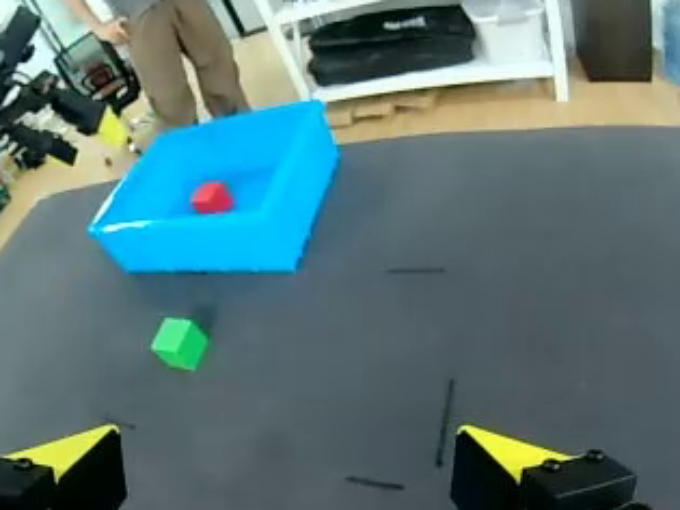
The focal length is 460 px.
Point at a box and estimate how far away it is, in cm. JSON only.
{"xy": [275, 227], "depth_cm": 36.2}
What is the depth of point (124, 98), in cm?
235.6
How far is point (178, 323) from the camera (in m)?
0.365
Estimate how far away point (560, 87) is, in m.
1.469
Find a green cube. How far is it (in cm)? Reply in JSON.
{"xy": [175, 342], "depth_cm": 35.2}
